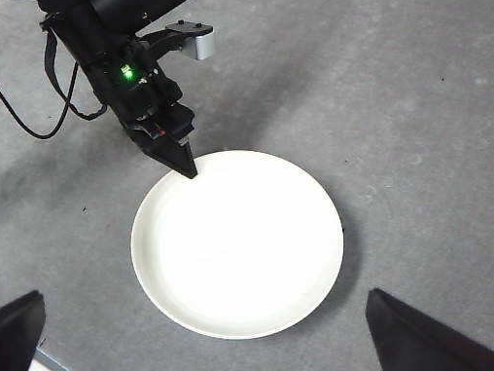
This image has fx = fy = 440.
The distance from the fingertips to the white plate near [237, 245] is 338 millimeters.
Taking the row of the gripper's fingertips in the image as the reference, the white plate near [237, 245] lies above it.
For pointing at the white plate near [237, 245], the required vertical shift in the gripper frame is down.
